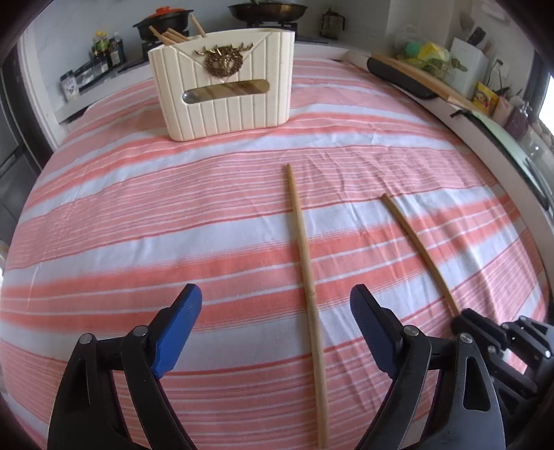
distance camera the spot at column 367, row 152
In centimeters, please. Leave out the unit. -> 22.9
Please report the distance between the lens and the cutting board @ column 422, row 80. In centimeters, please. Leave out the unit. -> 32.2
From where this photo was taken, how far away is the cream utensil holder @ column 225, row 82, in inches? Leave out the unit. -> 7.4
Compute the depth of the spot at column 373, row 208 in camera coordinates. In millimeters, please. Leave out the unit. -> 181
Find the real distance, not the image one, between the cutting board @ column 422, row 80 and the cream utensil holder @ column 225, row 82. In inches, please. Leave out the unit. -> 18.4
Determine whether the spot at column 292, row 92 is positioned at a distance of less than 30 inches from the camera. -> yes
